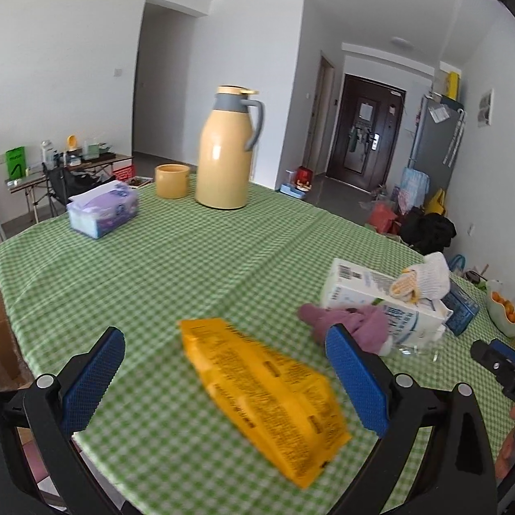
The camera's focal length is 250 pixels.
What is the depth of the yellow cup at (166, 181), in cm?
67.1
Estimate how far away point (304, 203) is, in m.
0.751
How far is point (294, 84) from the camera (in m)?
2.250
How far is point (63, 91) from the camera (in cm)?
161.0
